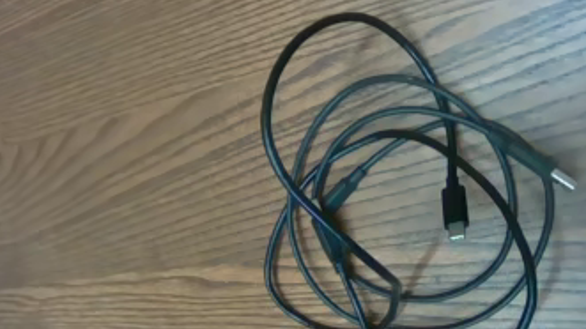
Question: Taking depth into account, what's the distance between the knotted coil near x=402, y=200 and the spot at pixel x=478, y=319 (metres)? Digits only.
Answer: 0.080

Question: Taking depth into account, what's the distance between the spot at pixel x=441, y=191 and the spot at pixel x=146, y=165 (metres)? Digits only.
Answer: 0.221

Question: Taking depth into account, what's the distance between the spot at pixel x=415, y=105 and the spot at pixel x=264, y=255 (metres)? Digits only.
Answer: 0.144

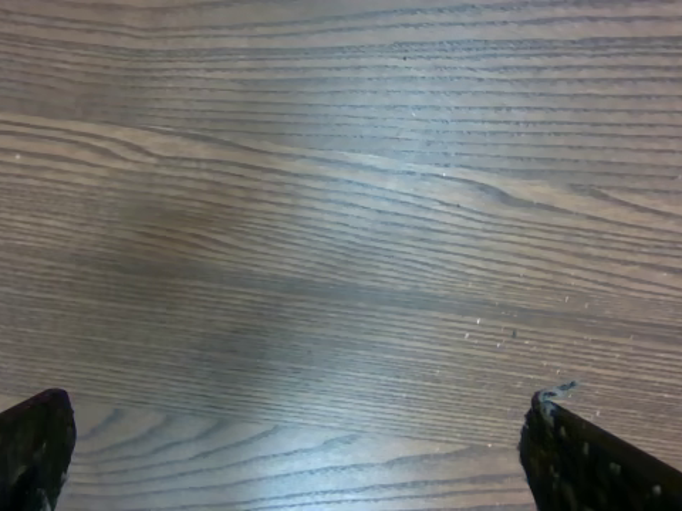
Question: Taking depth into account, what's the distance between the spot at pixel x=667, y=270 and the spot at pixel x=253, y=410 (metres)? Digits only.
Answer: 0.257

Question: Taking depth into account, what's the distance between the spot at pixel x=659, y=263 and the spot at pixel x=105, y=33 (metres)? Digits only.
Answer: 0.335

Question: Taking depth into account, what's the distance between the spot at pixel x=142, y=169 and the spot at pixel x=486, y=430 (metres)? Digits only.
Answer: 0.254

